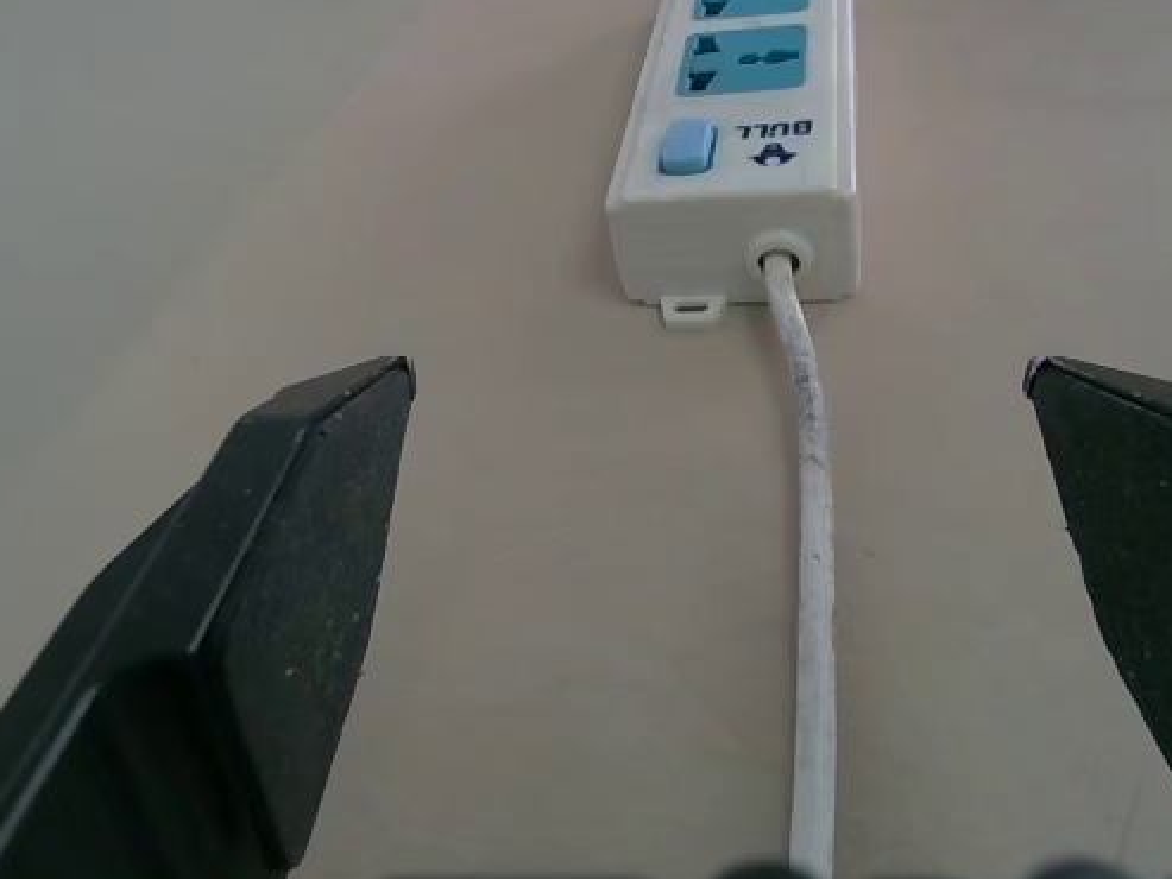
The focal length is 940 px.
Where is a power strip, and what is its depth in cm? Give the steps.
Pixel: (735, 162)
Edge pixels: (630, 112), (854, 106)
Span in the image = sqrt((854 - 630)**2 + (112 - 106)**2) = 224 px
True span ~ 5.4 cm
Depth = focal length * true span / span in the image = 940 * 5.4 / 224 = 22.7 cm
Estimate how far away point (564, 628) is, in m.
0.168
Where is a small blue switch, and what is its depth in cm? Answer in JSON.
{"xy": [688, 146], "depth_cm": 21.2}
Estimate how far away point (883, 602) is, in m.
0.160
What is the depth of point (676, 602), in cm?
16.8
